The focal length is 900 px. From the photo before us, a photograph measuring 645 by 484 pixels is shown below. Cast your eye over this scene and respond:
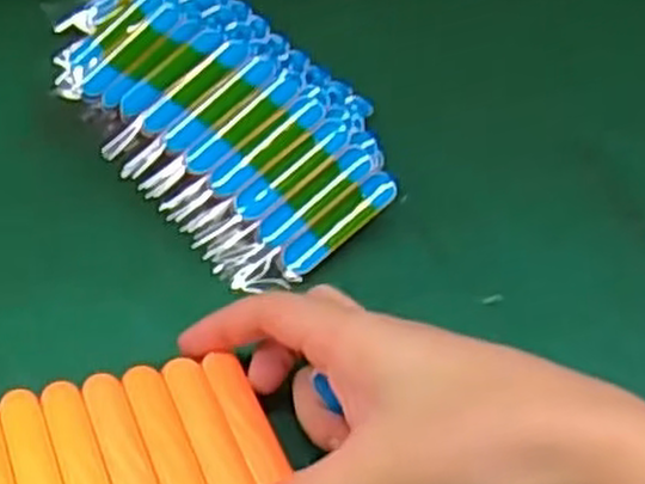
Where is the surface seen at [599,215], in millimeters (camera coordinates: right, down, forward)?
(125, -11, 452)

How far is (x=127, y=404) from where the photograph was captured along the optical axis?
0.32 m

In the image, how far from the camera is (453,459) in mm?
270

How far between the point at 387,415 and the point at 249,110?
0.18 meters

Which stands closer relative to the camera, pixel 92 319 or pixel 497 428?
pixel 497 428

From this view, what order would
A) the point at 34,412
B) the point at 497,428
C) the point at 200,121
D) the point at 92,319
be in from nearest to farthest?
the point at 497,428 < the point at 34,412 < the point at 92,319 < the point at 200,121

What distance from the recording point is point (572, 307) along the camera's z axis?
41.8cm

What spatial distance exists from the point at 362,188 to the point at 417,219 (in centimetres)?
4.2

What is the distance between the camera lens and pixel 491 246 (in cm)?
42.9

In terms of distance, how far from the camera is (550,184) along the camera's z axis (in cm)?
46.5

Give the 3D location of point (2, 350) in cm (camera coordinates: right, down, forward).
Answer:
(-12.8, 4.3, 34.5)

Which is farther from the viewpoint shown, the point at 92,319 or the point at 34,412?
the point at 92,319

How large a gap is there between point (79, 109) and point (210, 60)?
0.221 ft

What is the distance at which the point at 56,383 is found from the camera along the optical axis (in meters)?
0.32

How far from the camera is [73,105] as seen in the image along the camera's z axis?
0.43 m

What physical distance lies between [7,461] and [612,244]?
0.948 ft

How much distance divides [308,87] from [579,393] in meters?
0.21

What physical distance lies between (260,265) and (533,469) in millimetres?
160

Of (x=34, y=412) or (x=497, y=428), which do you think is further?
(x=34, y=412)

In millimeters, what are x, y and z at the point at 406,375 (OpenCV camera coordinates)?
(25, 41, 281)

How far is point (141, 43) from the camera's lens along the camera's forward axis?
1.448 feet

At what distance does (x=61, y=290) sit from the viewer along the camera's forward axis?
36.9 centimetres

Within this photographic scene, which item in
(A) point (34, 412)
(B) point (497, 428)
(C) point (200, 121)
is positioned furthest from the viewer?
(C) point (200, 121)
